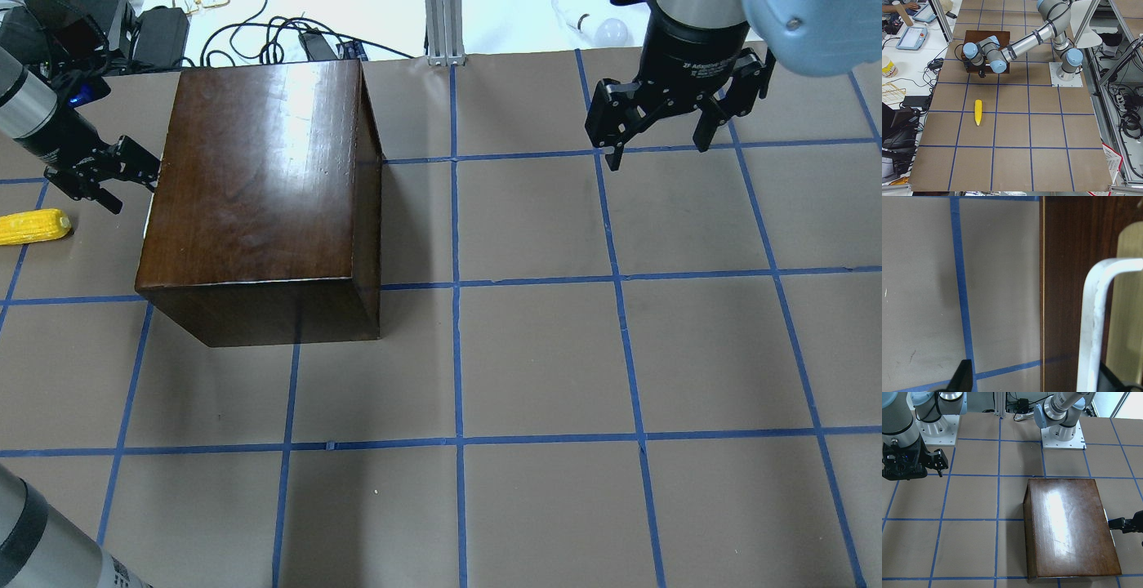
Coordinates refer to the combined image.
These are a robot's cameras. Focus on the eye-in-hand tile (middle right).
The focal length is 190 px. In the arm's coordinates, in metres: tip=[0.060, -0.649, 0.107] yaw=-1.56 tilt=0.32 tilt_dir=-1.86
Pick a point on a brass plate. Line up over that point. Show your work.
Brass plate: at (1127, 298)
Going straight down, the gripper lands at: (999, 321)
Offset right in the picture ≈ 0.059 m
Offset up in the picture ≈ 0.058 m
Picture right, in the arm's axes = (cos(yaw), sin(yaw)) = (cos(-1.56), sin(-1.56)) = (0.011, -1.000)
Picture up, in the arm's axes = (-sin(yaw), cos(yaw)) = (1.000, 0.011)
Move = offset right × picture right + offset up × picture up = 0.059 × (0.011, -1.000) + 0.058 × (1.000, 0.011) = (0.059, -0.058) m
Goal = tip + move = (0.060, -0.649) + (0.059, -0.058) = (0.119, -0.707) m
Distance to move = √(0.059² + (-0.058)²) = 0.083 m
Lined up before moving (within 0.02 m)? 0.083 ≥ 0.02, so no
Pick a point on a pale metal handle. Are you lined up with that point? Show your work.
Pale metal handle: at (1094, 318)
Going straight down, the gripper lands at: (999, 321)
Offset right in the picture ≈ 0.036 m
Offset up in the picture ≈ 0.045 m
Picture right, in the arm's axes = (cos(yaw), sin(yaw)) = (cos(-1.56), sin(-1.56)) = (0.011, -1.000)
Picture up, in the arm's axes = (-sin(yaw), cos(yaw)) = (1.000, 0.011)
Move = offset right × picture right + offset up × picture up = 0.036 × (0.011, -1.000) + 0.045 × (1.000, 0.011) = (0.045, -0.036) m
Goal = tip + move = (0.060, -0.649) + (0.045, -0.036) = (0.105, -0.685) m
Distance to move = √(0.045² + (-0.036)²) = 0.058 m
Lined up (within 0.02 m)? 0.058 ≥ 0.02, so no
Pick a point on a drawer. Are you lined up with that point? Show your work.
Drawer: at (1071, 257)
Going straight down, the gripper lands at: (999, 321)
Offset right in the picture ≈ 0.064 m
Offset up in the picture ≈ 0.085 m
Picture right, in the arm's axes = (cos(yaw), sin(yaw)) = (cos(-1.56), sin(-1.56)) = (0.011, -1.000)
Picture up, in the arm's axes = (-sin(yaw), cos(yaw)) = (1.000, 0.011)
Move = offset right × picture right + offset up × picture up = 0.064 × (0.011, -1.000) + 0.085 × (1.000, 0.011) = (0.086, -0.063) m
Goal = tip + move = (0.060, -0.649) + (0.086, -0.063) = (0.146, -0.712) m
Distance to move = √(0.086² + (-0.063)²) = 0.107 m
Lined up (within 0.02 m)? 0.107 ≥ 0.02, so no
